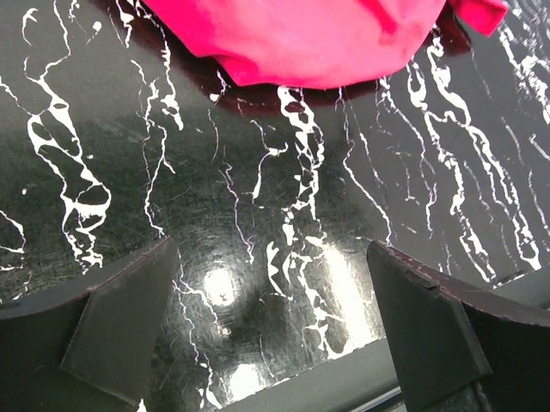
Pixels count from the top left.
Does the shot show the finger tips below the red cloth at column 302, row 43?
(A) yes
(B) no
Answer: (A) yes
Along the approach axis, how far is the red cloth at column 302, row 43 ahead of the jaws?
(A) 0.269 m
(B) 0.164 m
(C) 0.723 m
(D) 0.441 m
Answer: (B) 0.164 m
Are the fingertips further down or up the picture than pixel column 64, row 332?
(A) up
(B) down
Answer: (A) up
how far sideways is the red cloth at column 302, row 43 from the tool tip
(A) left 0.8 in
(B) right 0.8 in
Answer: (B) right 0.8 in
